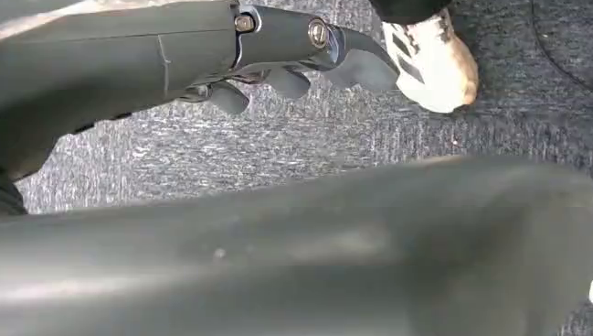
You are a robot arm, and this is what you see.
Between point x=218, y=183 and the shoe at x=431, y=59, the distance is forty-four centimetres.
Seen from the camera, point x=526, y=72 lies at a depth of sixty-one centimetres.
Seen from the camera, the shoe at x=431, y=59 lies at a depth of fifty-eight centimetres.
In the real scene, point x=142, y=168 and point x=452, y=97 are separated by sixty-one centimetres, point to point.
